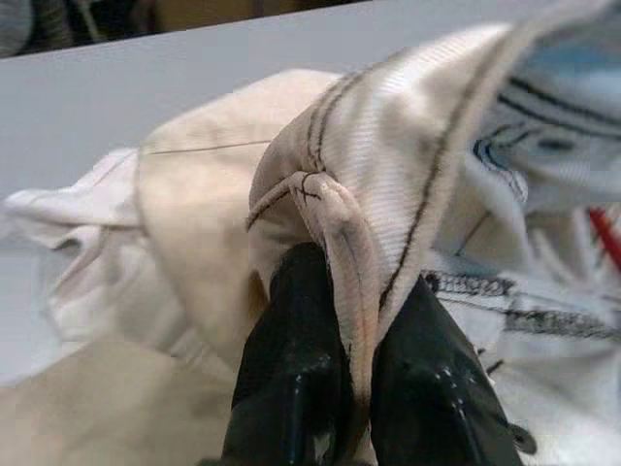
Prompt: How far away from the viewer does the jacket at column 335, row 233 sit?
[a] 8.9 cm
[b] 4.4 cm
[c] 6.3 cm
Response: c

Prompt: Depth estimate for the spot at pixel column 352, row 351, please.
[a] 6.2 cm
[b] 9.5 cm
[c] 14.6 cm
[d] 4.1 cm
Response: a

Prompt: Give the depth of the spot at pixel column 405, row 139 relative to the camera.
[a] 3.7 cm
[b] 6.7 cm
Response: b

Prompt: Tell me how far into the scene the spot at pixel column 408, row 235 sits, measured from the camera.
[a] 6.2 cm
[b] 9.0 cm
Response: a

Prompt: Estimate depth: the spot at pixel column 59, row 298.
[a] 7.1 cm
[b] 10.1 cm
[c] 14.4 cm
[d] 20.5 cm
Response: d

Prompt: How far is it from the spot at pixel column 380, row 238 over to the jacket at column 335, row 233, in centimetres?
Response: 0.7 cm

